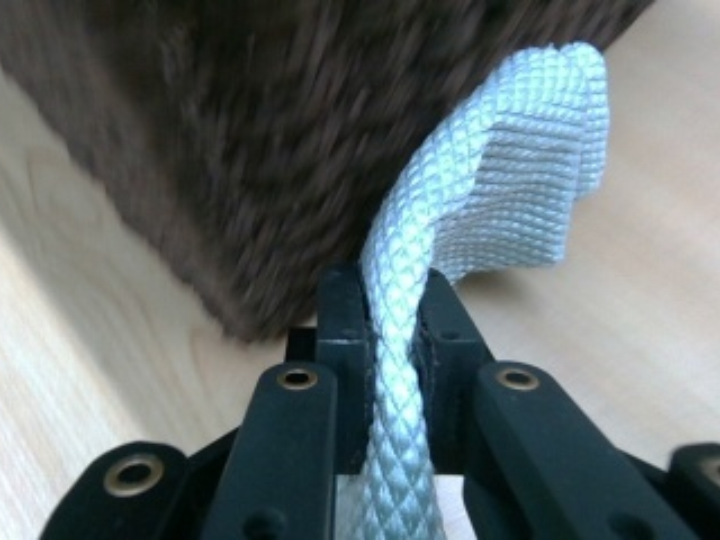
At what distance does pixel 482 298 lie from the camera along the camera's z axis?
154 millimetres

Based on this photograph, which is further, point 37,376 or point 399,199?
point 37,376

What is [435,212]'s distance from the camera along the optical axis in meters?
0.091

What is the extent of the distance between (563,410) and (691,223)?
0.140 metres

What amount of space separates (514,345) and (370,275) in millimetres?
75

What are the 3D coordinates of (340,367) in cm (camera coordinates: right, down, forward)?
(-0.3, 1.5, 7.7)

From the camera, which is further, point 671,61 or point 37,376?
point 671,61

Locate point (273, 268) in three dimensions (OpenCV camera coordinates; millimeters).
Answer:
(-19, 0, 106)

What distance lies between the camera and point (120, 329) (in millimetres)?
144

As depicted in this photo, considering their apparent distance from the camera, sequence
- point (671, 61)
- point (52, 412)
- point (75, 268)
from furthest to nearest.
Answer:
point (671, 61) → point (75, 268) → point (52, 412)

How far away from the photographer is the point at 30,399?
13.4 centimetres

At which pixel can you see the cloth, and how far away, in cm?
(520,169), 10.6 cm

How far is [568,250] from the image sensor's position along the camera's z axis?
0.164 metres

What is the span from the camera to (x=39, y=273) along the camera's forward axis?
151 millimetres

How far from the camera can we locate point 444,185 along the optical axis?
0.091 meters

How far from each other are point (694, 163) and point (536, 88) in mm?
123

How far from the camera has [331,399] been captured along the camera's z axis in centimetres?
6.6

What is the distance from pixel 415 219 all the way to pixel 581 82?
4.5cm
